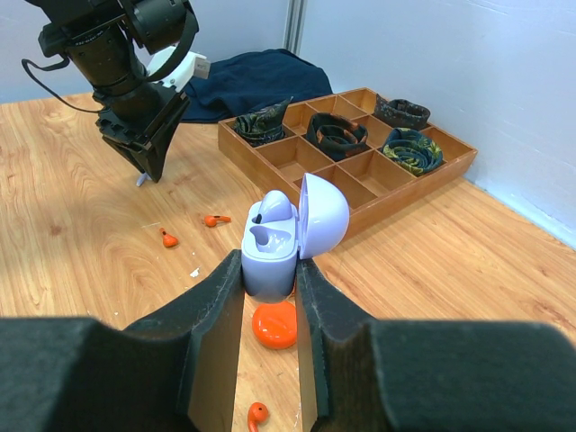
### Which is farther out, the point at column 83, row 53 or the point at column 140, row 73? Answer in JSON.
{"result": "point at column 140, row 73"}

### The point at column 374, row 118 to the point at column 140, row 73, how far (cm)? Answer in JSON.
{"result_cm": 39.7}

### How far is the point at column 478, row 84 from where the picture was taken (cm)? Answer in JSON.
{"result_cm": 56.7}

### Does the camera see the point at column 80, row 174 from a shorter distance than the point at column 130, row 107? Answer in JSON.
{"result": false}

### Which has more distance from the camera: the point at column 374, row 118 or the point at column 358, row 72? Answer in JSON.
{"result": "point at column 358, row 72"}

